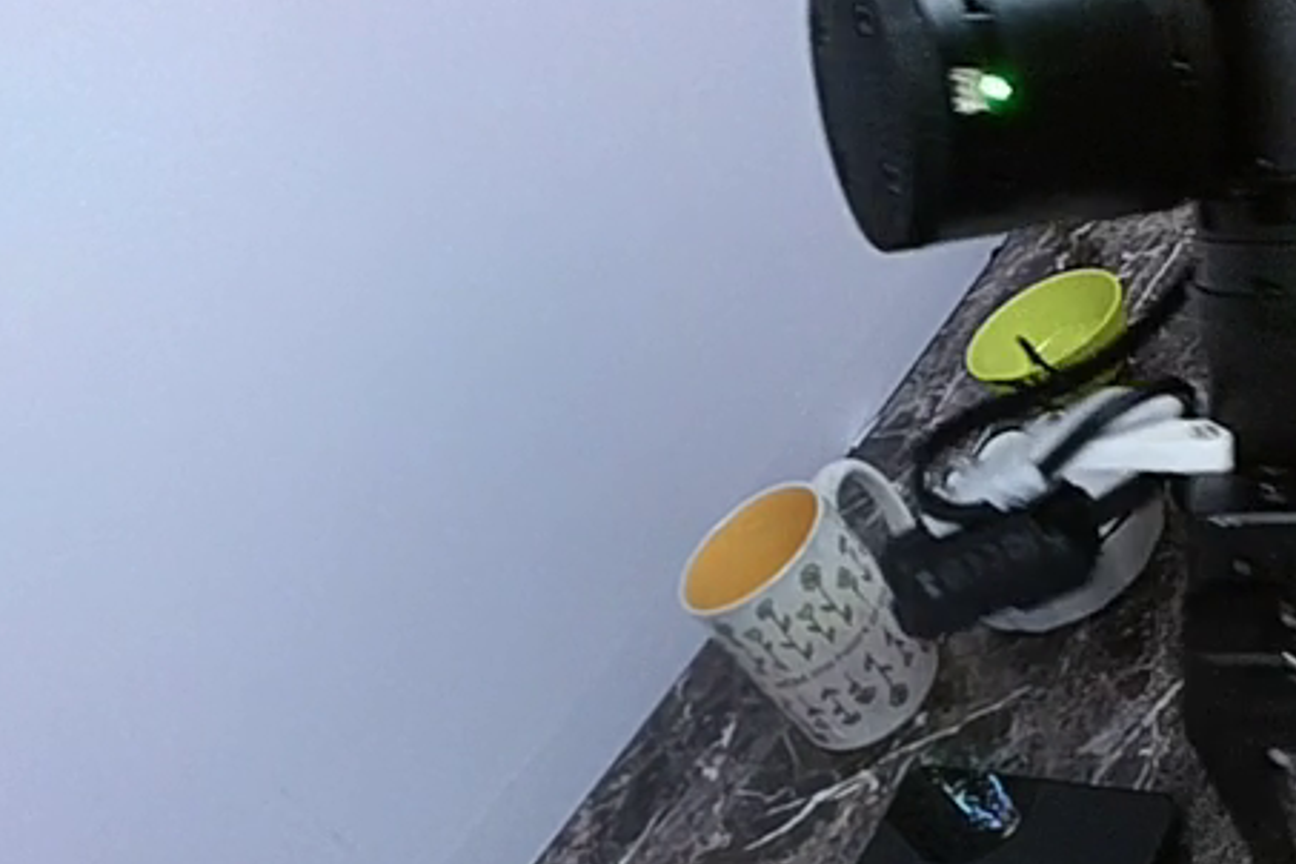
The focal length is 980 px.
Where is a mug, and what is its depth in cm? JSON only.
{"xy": [782, 579], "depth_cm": 43.9}
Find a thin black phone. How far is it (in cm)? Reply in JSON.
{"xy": [1051, 862], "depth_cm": 36.4}
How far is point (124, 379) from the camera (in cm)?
51.9
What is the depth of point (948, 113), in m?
0.14
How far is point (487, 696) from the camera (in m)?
0.65
